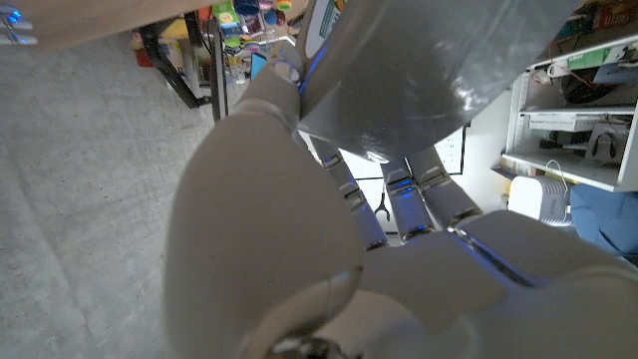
Query: What distance is the spot at pixel column 112, row 285 from the camera at in m? A rough figure will do. Answer in JSON.
Result: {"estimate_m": 0.89}
Query: depth of the spot at pixel column 242, row 52 relative to the spot at pixel column 129, row 329, how much more
(in m) A rough figure will do. Answer in JSON.
Result: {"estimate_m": 0.33}
Query: Which one's further back, the spot at pixel column 214, row 104 or the spot at pixel column 572, row 204? Answer in JSON.
Result: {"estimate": "spot at pixel column 572, row 204"}
Query: Is the spot at pixel column 200, row 139 nearer to the camera than the spot at pixel column 134, row 37, or the other way round? Answer in JSON.
Result: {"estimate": "spot at pixel column 134, row 37"}
Query: Give the 3D distance separating the spot at pixel column 572, row 204 and the spot at pixel column 112, row 285. (in m) A rough figure will do. Answer in JSON.
Result: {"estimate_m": 2.38}
Query: Q: distance between the spot at pixel column 214, row 104 and the spot at pixel column 200, row 139 in m? A rough figure will do. Answer in JSON.
Result: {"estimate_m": 0.59}
